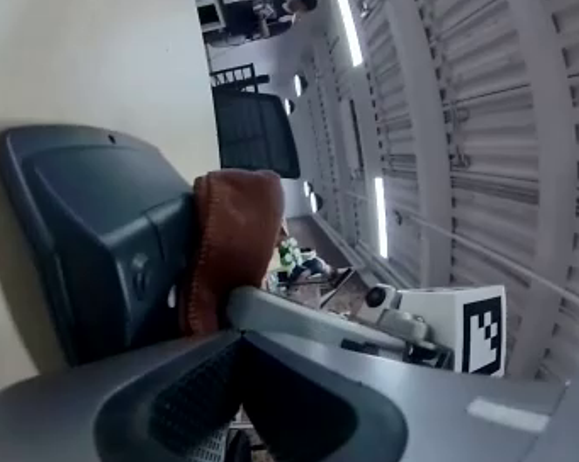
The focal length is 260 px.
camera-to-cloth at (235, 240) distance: 132 mm
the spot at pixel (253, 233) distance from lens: 138 mm
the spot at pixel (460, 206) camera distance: 2808 mm
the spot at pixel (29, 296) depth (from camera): 61 mm
